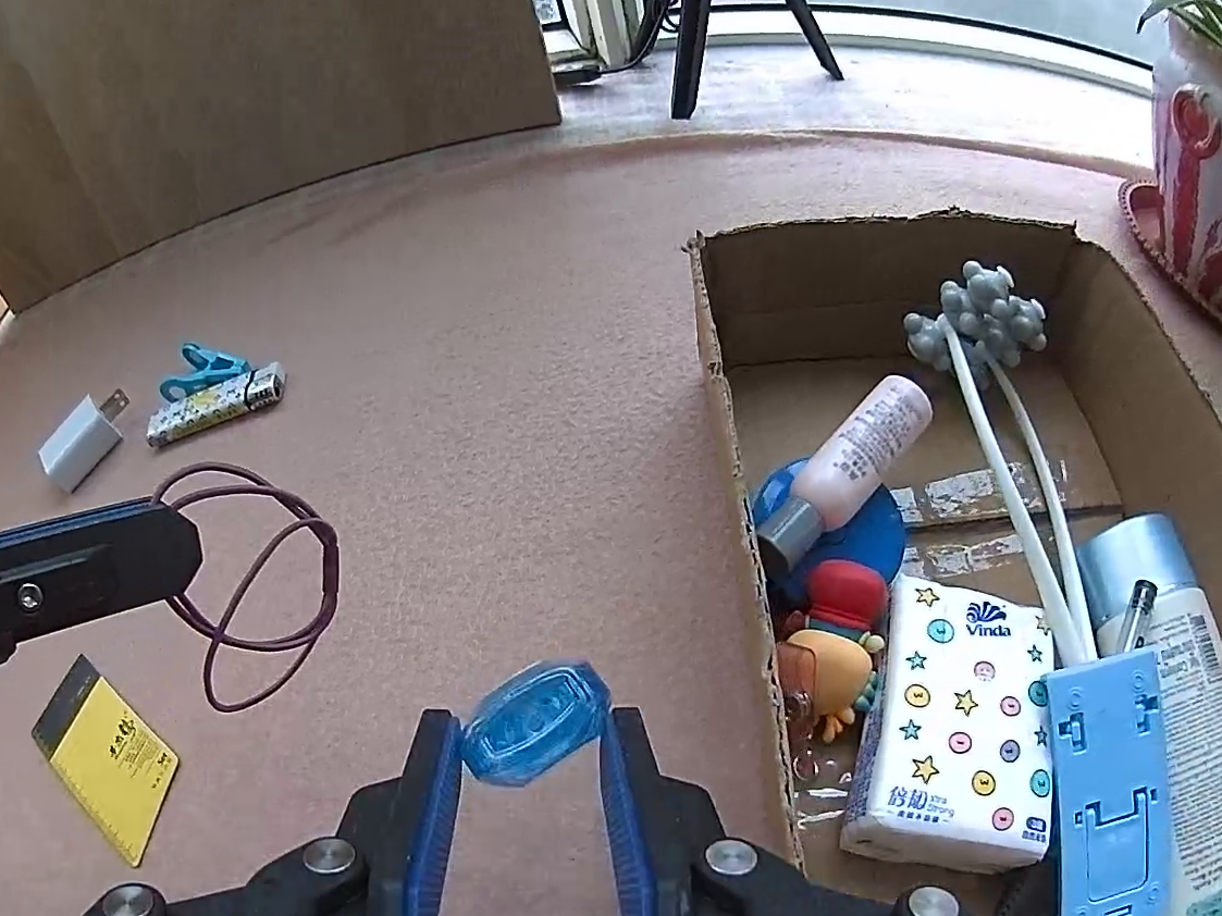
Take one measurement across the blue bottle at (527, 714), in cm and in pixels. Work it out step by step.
Physical span ≈ 1.6 cm
Edge pixels: (505, 681), (560, 761)
Apparent span = √((560 - 505)² + (761 - 681)²) = 97 px
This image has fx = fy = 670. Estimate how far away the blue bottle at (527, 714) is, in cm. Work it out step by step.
Distance from the camera = focal length × physical span / apparent span = 670 × 1.6 / 97 = 11.1 cm
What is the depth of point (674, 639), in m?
0.20
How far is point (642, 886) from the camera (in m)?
0.07
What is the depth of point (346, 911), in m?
0.07
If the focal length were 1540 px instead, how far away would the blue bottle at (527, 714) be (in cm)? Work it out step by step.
Distance from the camera = focal length × physical span / apparent span = 1540 × 1.6 / 97 = 25.4 cm
